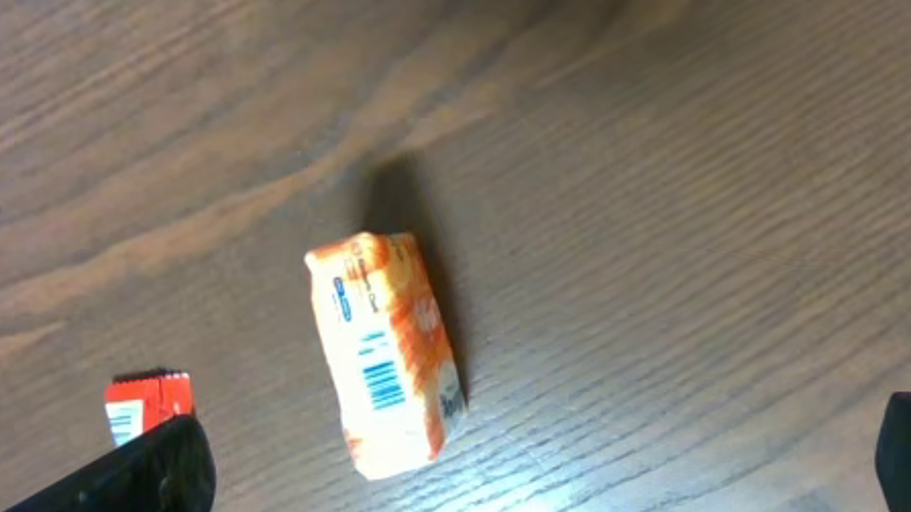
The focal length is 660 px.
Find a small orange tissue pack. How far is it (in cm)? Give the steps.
Location: (388, 353)
Endpoints: (359, 234), (417, 468)
Size in pixels = √((417 - 359)² + (468 - 234)²) = 241 px
True size ≈ 7.5 cm
Distance from the camera = focal length · true size / size in pixels = 660 · 7.5 / 241 = 20.5 cm
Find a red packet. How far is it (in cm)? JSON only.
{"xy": [149, 398], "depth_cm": 26.6}
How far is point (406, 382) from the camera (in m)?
0.205
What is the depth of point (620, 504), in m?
0.250
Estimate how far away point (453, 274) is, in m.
0.257
